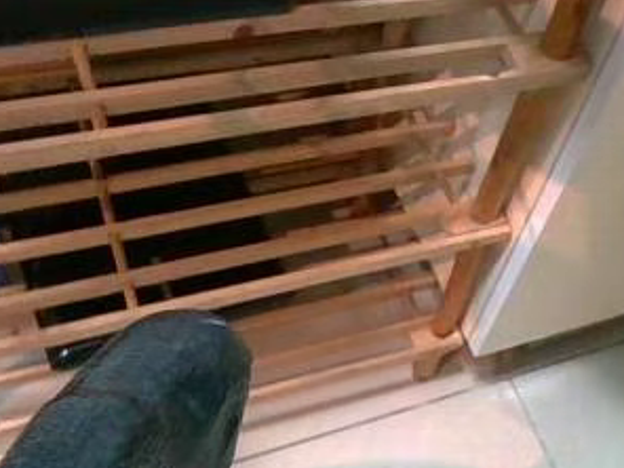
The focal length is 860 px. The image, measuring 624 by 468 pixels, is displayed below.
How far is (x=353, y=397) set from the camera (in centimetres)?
88.6

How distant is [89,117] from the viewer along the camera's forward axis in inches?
20.04

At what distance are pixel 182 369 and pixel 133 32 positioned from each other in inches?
17.99

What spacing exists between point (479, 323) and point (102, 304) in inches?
14.56

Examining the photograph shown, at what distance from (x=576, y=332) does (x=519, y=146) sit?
0.340 m

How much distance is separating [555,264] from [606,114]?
0.231m

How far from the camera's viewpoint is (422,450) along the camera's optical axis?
85.9cm

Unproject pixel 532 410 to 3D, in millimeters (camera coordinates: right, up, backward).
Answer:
(231, -187, -873)

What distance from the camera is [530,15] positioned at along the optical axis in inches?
22.72

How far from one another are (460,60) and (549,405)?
44.8 cm

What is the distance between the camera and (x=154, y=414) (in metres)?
0.076

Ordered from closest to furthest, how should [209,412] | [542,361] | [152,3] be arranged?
[209,412], [152,3], [542,361]

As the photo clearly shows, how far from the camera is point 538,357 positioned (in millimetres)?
905

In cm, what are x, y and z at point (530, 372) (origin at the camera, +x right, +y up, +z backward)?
(23.5, -15.0, -89.7)

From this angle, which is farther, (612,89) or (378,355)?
(378,355)

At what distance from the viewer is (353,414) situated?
2.872 ft

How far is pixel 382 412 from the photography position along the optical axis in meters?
0.878

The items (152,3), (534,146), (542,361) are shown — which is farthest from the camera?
(542,361)

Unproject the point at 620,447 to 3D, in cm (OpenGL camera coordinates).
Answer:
(32.2, -22.5, -84.9)

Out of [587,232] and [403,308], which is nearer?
[587,232]

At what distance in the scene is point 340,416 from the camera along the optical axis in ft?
2.873

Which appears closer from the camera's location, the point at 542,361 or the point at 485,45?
the point at 485,45

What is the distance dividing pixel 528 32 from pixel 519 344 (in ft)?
1.419
